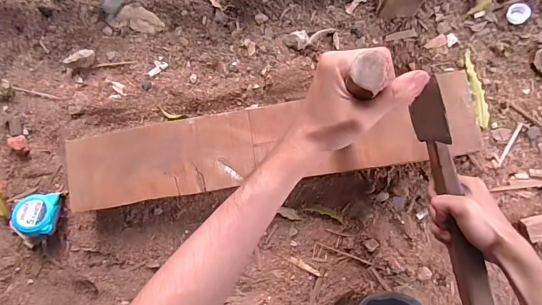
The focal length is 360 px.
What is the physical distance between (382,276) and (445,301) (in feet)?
0.328

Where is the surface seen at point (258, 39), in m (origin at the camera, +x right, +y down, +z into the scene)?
(-0.020, -0.192, 0.615)

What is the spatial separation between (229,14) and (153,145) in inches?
10.73

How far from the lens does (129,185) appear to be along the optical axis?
54.5 cm

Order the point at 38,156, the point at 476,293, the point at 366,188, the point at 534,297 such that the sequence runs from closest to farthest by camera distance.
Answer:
the point at 534,297 → the point at 476,293 → the point at 366,188 → the point at 38,156

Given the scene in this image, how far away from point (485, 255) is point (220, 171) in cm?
35.4

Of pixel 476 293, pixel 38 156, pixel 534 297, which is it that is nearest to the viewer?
pixel 534 297

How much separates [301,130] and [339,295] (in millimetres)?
331

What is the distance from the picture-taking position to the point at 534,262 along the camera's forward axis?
37.6 cm

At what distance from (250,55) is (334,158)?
0.235m

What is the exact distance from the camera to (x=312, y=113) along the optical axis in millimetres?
332

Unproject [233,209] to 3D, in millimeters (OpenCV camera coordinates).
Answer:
(-34, 52, 330)

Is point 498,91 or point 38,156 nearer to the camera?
point 498,91

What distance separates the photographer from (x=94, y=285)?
0.586 m

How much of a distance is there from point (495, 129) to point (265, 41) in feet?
1.277

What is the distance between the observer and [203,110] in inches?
24.13

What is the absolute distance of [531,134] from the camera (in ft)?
1.818

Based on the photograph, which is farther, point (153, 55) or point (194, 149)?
point (153, 55)

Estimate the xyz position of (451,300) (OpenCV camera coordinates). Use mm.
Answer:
(274, 223, 548)

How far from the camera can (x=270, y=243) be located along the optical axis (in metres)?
0.569

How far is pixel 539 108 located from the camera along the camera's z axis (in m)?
0.554

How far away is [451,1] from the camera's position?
0.579 m

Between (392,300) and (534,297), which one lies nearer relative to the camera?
(534,297)
